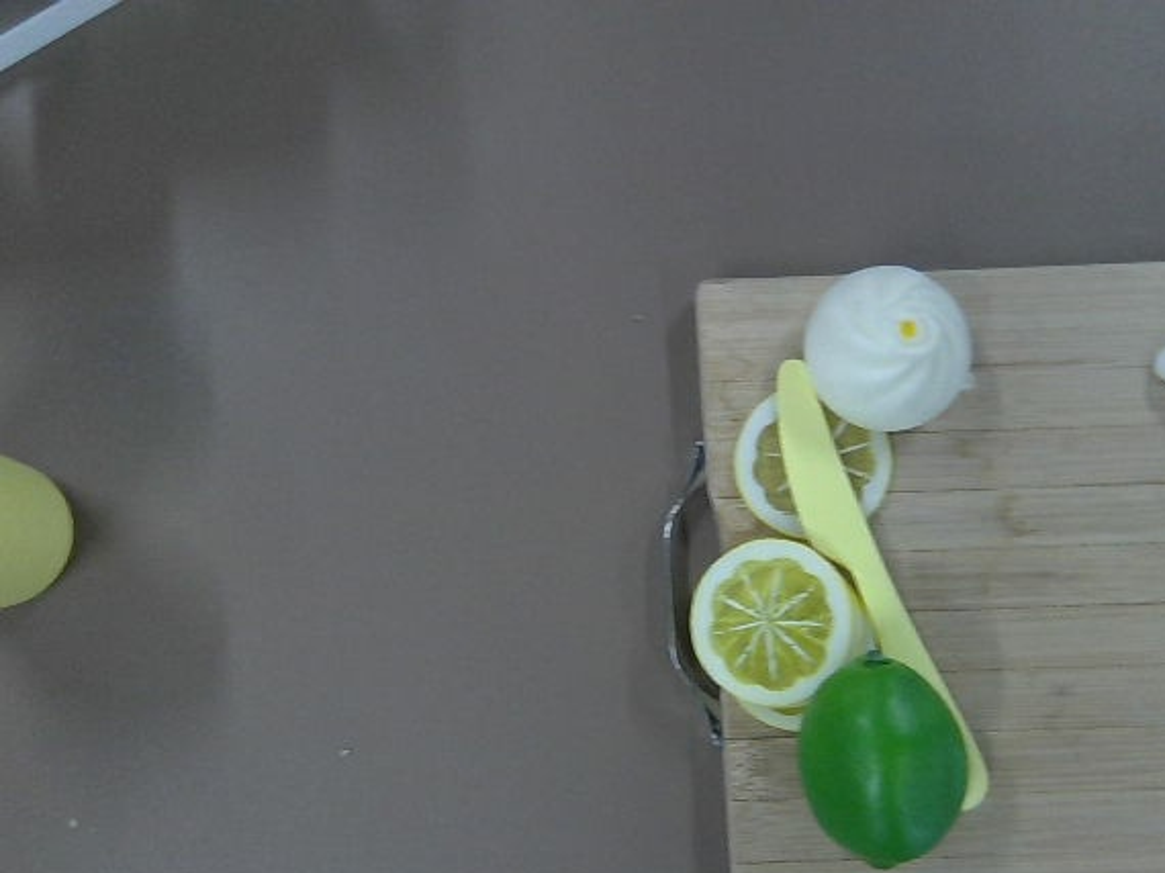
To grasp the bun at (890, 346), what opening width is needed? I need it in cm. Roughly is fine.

approximately 6 cm

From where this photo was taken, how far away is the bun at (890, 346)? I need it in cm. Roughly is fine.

approximately 31 cm

